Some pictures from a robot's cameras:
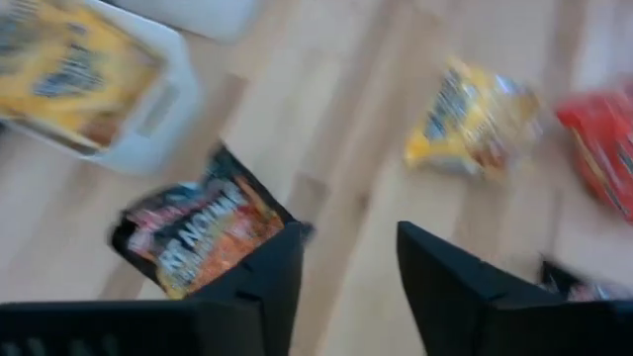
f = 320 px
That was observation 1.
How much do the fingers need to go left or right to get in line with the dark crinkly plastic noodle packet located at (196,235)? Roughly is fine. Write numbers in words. left eleven centimetres
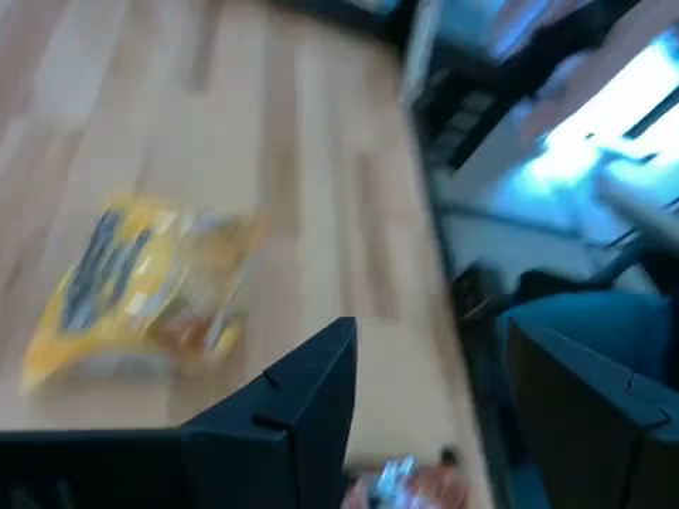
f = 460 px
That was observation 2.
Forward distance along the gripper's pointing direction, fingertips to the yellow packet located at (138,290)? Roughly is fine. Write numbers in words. fifteen centimetres
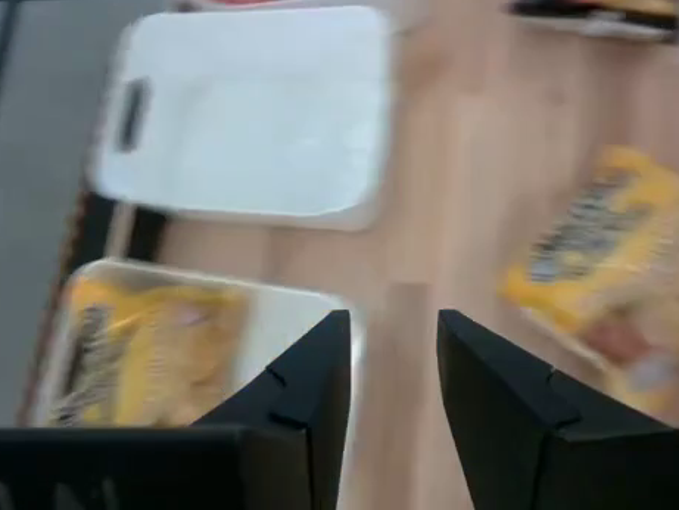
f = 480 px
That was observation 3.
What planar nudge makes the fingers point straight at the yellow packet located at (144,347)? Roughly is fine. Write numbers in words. left fourteen centimetres and down ten centimetres
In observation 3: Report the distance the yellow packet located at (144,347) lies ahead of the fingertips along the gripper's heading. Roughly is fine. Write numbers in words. sixteen centimetres
